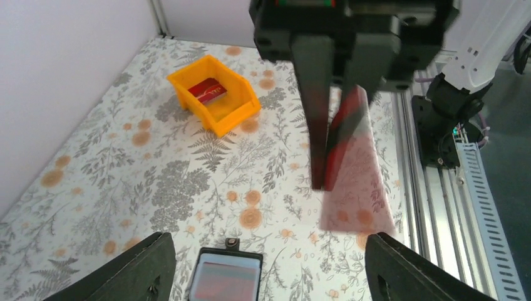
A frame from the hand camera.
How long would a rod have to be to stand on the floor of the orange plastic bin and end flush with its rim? 75 mm
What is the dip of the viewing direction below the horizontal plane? 54°
